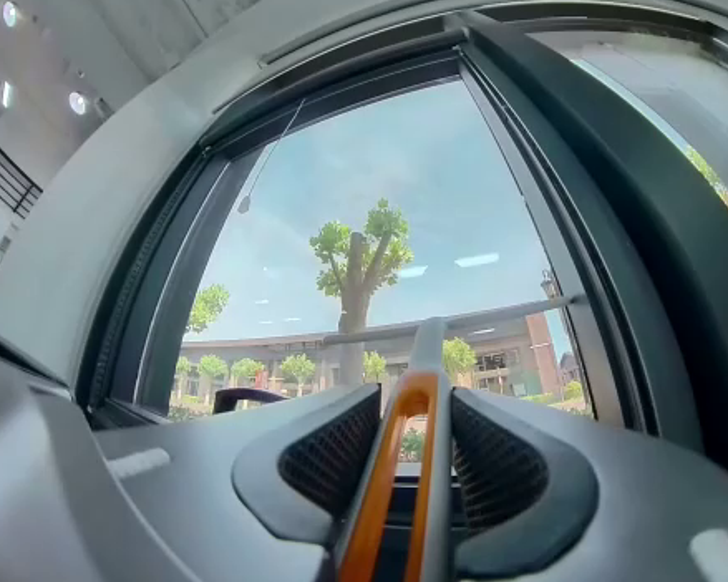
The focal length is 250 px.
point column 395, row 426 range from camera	9.8 cm
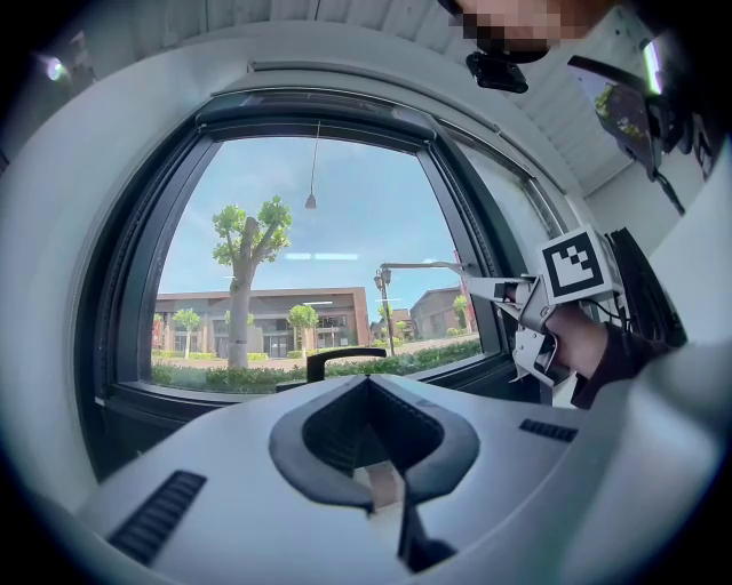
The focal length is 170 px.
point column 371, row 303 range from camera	35.9 cm
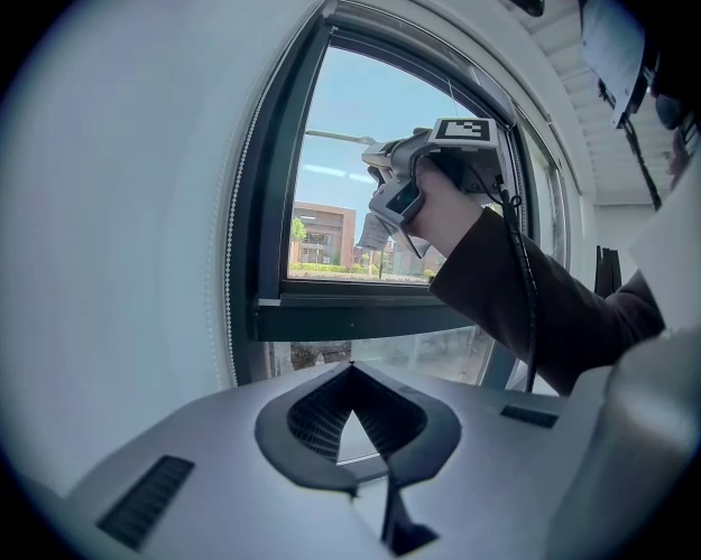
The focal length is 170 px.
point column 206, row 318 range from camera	15.2 cm
